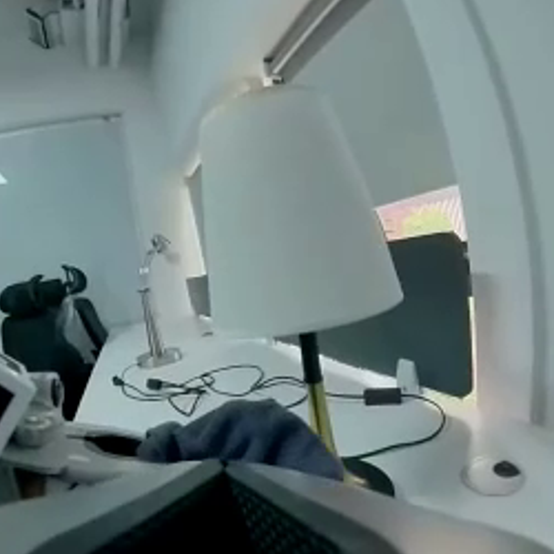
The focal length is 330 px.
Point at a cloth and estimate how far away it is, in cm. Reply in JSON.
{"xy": [244, 437], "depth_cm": 17.7}
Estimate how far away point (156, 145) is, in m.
2.325
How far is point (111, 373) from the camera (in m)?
1.037
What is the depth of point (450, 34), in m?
0.360
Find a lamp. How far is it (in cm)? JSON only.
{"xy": [293, 220], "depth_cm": 21.2}
